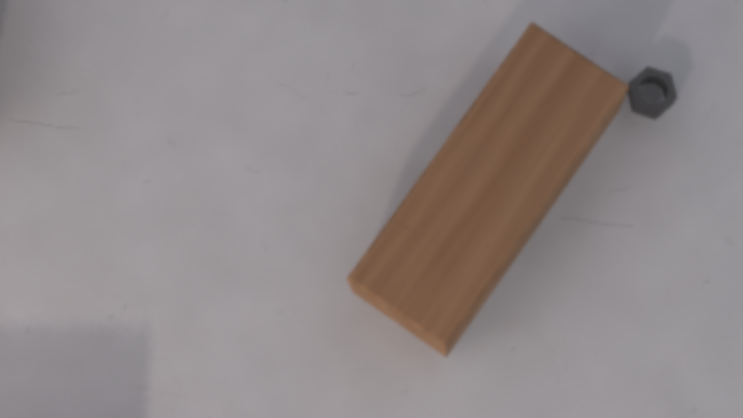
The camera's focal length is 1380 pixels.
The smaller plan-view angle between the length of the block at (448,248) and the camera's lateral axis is 54°.
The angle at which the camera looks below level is 77°.
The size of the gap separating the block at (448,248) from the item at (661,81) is 5 millimeters.
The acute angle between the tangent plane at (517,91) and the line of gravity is 90°.
